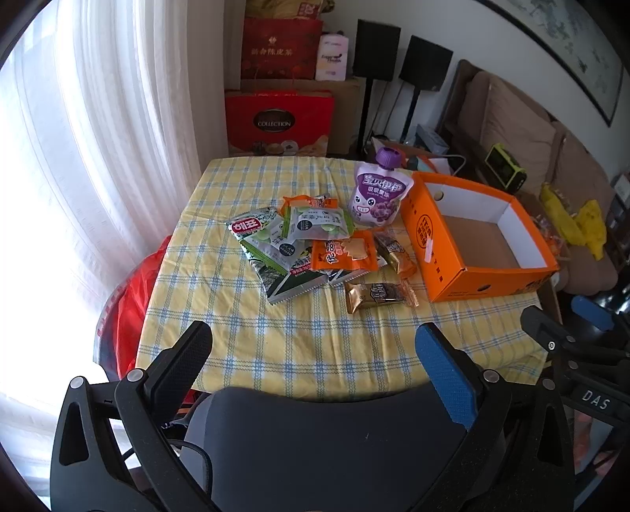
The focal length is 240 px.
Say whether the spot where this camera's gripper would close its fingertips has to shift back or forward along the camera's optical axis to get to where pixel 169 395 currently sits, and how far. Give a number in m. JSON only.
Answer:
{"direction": "back", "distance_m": 0.068}

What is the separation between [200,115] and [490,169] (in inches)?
32.32

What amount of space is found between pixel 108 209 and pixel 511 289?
664 millimetres

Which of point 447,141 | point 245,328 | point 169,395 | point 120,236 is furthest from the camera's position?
point 447,141

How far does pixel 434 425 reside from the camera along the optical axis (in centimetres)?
16.1

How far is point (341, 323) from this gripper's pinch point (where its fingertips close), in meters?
0.125

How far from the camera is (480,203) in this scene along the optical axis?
0.363 metres

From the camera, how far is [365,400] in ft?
0.653

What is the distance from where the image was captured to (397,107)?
94.8 centimetres

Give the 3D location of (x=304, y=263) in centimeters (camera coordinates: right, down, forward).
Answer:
(-1.0, 1.1, 27.6)

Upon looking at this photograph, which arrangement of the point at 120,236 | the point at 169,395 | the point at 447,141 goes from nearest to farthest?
1. the point at 169,395
2. the point at 120,236
3. the point at 447,141

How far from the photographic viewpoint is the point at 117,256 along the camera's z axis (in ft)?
1.229

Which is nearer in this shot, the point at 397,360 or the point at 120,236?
the point at 397,360

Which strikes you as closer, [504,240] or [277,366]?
[277,366]

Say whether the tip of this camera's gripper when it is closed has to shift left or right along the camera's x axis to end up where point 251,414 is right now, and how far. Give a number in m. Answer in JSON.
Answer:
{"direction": "left", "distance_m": 0.052}

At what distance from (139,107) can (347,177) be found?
37.1cm

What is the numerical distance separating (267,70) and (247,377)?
746mm

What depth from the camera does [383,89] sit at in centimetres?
88.6

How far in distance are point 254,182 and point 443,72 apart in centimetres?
93.6

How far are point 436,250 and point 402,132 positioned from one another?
1.030 metres

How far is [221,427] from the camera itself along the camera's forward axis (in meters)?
0.154

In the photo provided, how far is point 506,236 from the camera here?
14.31 inches

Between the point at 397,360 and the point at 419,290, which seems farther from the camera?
the point at 419,290

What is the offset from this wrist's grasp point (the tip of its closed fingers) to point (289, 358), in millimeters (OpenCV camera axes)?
(-22, 66, 89)

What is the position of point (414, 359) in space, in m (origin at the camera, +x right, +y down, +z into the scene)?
(0.107, 0.111, 0.223)

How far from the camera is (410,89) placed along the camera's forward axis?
863 millimetres

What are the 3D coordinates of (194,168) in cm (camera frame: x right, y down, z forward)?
(-21.8, -15.6, 39.0)
